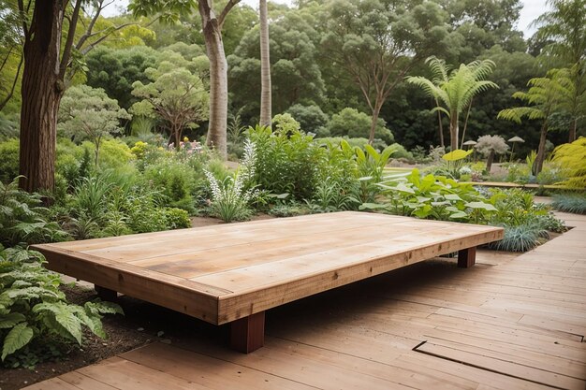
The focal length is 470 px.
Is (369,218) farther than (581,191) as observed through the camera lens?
No

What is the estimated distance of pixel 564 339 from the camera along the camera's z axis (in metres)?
1.96

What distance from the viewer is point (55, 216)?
3.49 metres

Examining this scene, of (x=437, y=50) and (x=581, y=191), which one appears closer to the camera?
(x=581, y=191)

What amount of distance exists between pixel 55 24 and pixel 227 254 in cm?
262

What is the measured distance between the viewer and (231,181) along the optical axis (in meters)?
4.99

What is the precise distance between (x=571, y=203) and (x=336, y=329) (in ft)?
21.8

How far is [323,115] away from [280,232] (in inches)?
604

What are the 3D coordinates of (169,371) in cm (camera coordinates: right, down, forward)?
(-40, 57, 153)

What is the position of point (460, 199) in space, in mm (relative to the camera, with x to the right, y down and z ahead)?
(1476, 41, 4191)

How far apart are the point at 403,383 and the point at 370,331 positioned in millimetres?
510

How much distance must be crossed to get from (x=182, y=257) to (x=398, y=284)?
4.72 ft

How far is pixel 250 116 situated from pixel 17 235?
1665 cm

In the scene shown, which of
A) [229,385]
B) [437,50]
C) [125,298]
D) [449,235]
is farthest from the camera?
[437,50]

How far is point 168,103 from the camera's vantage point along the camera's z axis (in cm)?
1384

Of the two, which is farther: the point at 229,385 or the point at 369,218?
the point at 369,218

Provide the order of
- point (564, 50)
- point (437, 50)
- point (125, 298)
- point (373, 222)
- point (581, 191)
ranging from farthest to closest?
1. point (437, 50)
2. point (564, 50)
3. point (581, 191)
4. point (373, 222)
5. point (125, 298)

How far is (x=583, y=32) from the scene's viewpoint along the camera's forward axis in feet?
35.9

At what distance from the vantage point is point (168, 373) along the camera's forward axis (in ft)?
4.97

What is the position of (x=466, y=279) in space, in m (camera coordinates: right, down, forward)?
(1.10, 0.53, 3.01)

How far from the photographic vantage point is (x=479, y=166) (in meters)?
11.1

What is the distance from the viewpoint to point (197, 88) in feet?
45.8

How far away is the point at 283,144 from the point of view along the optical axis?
5.48 m
